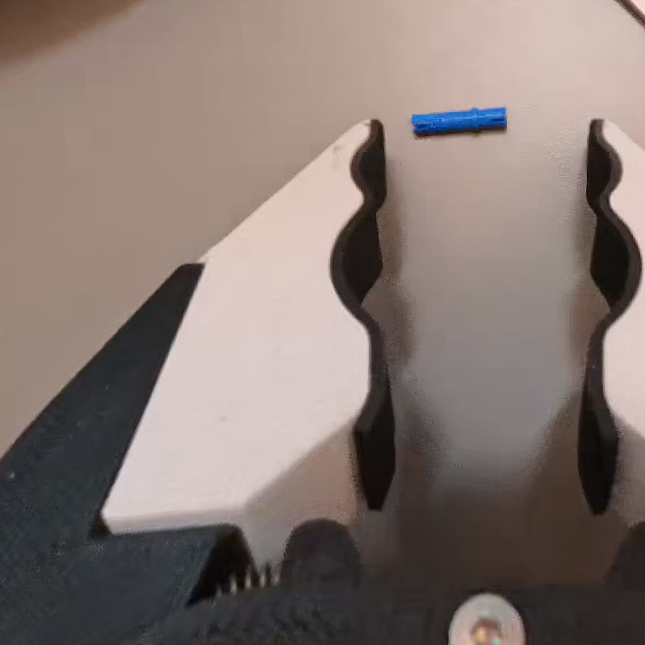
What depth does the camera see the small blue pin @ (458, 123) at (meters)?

0.153

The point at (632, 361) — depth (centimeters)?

7.3

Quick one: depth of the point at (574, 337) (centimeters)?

15.3

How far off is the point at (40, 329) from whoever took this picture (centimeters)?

19.9

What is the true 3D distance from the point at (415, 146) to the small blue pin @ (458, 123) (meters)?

0.013

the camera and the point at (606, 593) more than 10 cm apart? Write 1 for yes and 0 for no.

0

